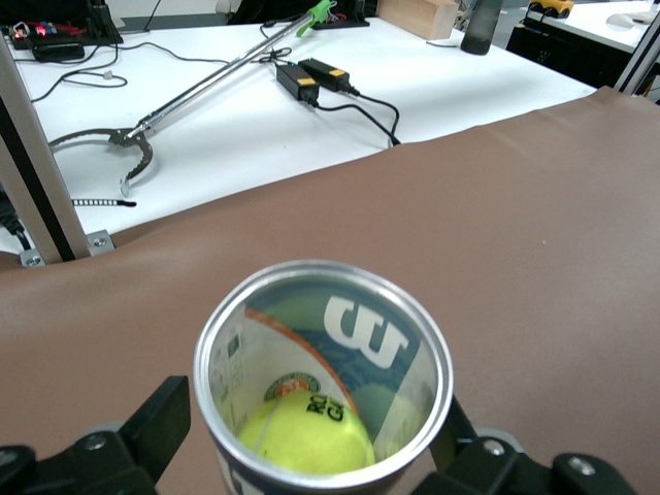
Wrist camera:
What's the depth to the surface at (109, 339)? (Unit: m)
0.336 metres
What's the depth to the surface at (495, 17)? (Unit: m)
1.084 metres
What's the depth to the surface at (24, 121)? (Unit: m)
0.296 metres
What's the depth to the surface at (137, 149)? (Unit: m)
0.557 metres
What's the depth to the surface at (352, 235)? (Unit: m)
0.472 metres
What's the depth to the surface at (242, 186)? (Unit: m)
0.529 metres
